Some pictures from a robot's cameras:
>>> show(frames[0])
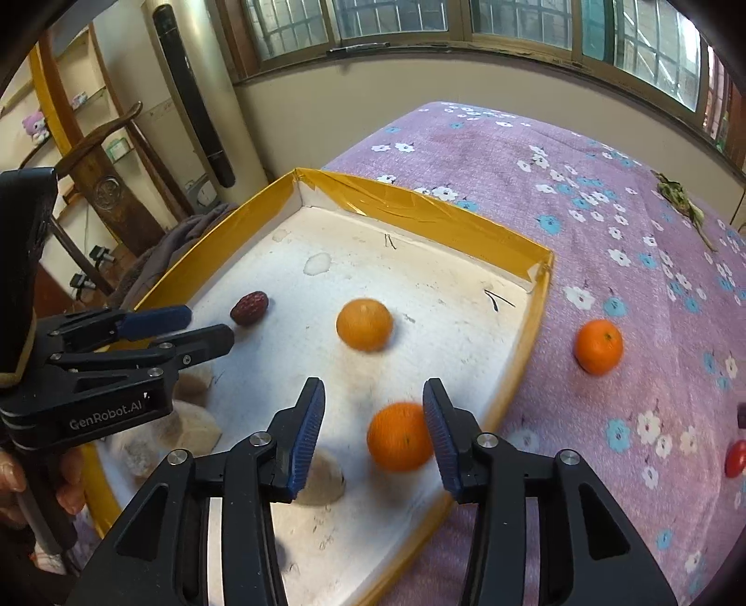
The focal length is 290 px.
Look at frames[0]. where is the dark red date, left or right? left
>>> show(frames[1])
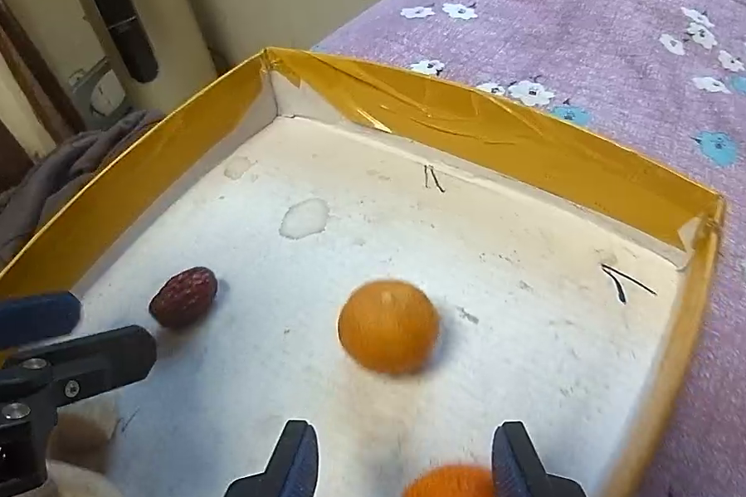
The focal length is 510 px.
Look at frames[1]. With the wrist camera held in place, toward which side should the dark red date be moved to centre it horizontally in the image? right
